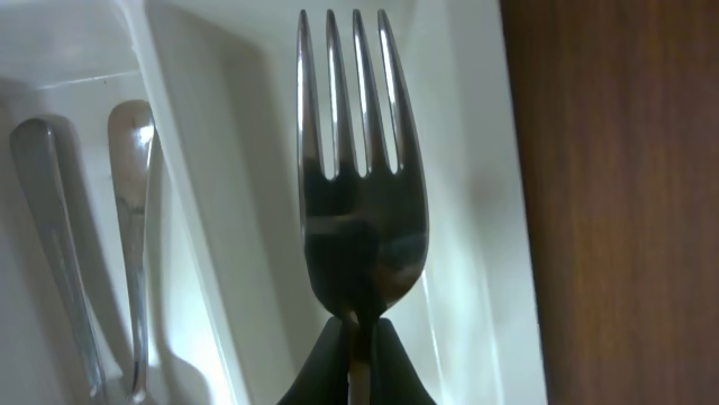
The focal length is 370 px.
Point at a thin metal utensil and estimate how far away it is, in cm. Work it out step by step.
Pixel: (130, 123)
Edges: (129, 102), (148, 360)
Span in the image = √((148 − 129)² + (360 − 102)²) = 259 px
Actual span ≈ 11.7 cm
Distance = focal length × actual span ÷ span in the image = 370 × 11.7 ÷ 259 = 16.7 cm
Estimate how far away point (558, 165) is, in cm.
20.1
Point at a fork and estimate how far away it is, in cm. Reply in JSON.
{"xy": [363, 212], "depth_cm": 8.7}
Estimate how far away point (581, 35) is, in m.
0.194
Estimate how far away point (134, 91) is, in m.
0.155
